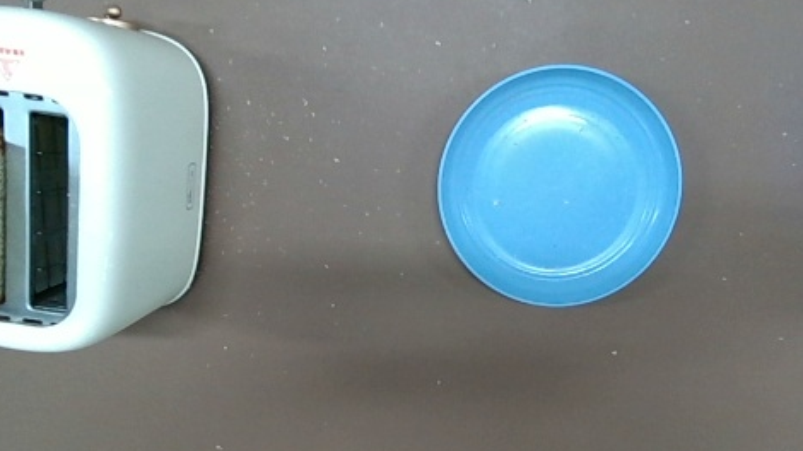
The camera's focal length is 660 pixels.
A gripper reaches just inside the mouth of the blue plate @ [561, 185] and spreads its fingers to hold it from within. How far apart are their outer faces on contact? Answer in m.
0.19 m

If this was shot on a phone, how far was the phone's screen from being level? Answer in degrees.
10 degrees

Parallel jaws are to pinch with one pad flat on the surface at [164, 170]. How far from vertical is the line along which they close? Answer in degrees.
90 degrees

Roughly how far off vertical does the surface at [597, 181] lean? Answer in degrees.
88 degrees

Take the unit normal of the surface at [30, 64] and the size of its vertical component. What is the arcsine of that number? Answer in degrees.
86 degrees

